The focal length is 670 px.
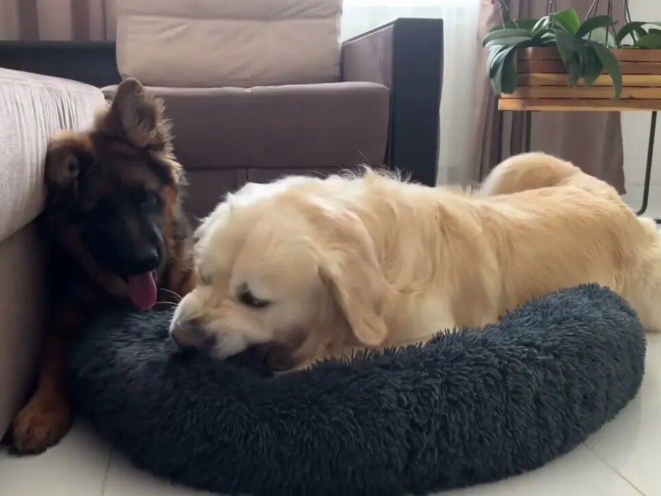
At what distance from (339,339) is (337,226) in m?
0.23

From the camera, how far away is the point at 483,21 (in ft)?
12.9

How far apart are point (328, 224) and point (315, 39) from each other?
2291 millimetres

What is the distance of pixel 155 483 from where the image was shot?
44.3 inches

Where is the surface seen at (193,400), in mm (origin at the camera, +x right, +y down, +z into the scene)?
(-227, 252, 1108)

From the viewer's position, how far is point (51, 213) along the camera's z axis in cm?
137

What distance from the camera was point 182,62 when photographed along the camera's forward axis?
322 cm

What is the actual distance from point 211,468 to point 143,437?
0.44ft

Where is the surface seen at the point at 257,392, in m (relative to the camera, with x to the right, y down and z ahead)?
(-0.12, 0.24, 1.12)

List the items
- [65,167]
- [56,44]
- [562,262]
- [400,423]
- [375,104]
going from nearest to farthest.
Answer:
[400,423]
[65,167]
[562,262]
[375,104]
[56,44]

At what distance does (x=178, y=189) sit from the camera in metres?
1.69

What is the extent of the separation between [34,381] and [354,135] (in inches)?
58.5

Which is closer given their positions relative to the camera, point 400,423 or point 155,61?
point 400,423

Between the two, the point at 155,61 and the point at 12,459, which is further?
the point at 155,61

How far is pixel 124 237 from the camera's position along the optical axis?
138 cm

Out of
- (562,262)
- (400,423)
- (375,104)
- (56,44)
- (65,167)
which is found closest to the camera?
(400,423)

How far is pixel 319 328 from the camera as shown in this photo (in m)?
1.29

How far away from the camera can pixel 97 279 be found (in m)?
1.47

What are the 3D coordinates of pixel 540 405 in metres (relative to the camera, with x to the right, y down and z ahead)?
(0.36, 0.27, 1.17)

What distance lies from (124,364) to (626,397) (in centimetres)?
98

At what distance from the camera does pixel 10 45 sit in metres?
3.05

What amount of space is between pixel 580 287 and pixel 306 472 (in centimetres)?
80
